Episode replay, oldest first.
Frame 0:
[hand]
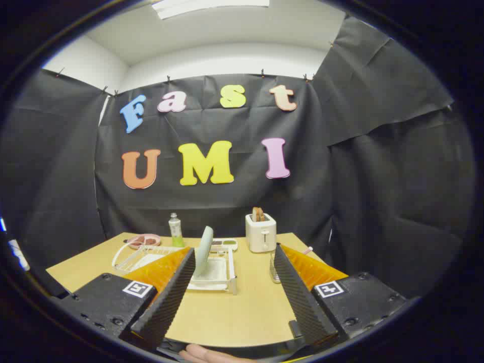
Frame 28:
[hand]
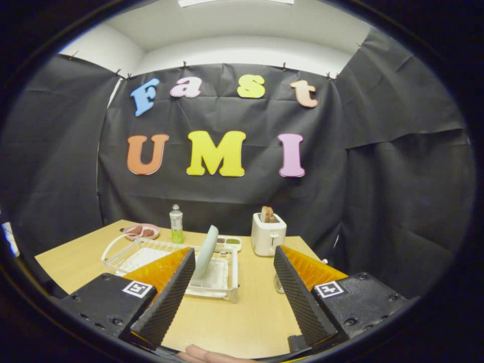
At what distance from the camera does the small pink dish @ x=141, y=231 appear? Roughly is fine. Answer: 68 cm
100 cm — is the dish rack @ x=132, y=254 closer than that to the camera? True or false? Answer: true
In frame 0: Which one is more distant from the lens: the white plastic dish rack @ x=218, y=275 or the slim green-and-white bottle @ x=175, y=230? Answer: the slim green-and-white bottle
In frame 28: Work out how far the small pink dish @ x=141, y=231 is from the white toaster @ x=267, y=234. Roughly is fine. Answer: 63 cm
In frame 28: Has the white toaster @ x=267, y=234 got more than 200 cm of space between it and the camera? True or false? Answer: false
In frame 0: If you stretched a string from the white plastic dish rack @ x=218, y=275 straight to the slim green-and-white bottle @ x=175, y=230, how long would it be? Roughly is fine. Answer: 38 cm
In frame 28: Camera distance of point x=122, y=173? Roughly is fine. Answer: 86 cm
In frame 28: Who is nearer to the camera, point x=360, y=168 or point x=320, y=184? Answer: point x=360, y=168
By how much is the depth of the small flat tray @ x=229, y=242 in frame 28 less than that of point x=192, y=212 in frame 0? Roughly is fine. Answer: 27 cm
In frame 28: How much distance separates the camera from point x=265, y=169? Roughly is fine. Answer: 97 cm
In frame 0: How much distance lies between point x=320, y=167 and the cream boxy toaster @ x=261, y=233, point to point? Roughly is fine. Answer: 73 cm
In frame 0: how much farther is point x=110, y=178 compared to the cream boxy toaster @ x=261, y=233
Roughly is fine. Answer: 20 cm
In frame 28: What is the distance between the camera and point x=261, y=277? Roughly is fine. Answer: 46 cm
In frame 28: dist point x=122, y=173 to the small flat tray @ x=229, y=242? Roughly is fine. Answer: 84 cm
